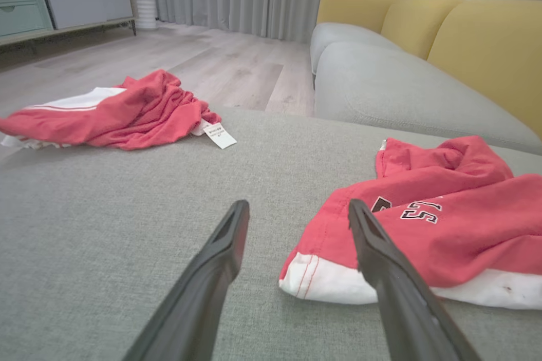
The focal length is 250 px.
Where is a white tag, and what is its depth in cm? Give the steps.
Location: (213, 130)
Edges: (210, 125), (228, 145)
Size in the image = √((228 − 210)² + (145 − 125)²) = 27 px
Physical size ≈ 3.3 cm
Distance from the camera = focal length × physical size / size in the image = 250 × 3.3 / 27 = 30.6 cm
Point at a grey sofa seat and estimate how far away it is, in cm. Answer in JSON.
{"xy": [95, 217], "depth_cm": 19.6}
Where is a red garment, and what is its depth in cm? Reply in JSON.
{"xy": [147, 116], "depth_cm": 29.5}
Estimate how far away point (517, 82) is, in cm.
78.9
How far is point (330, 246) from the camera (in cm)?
18.4
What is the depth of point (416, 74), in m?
0.86
